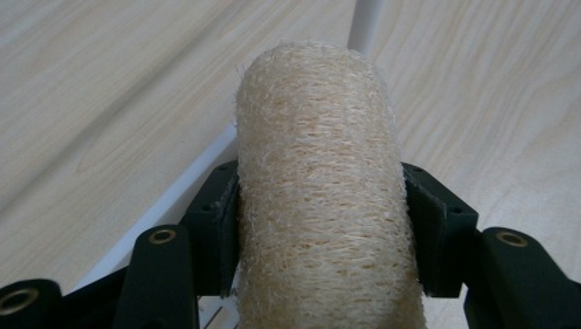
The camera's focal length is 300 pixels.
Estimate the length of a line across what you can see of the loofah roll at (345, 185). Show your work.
Real size: about 3.8 cm
Edges: (241, 186), (404, 185)
Size in the image = sqrt((404 - 241)^2 + (186 - 185)^2) = 163 px
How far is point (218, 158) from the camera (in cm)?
12.4
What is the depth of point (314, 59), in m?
0.065
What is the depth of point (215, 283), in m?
0.070
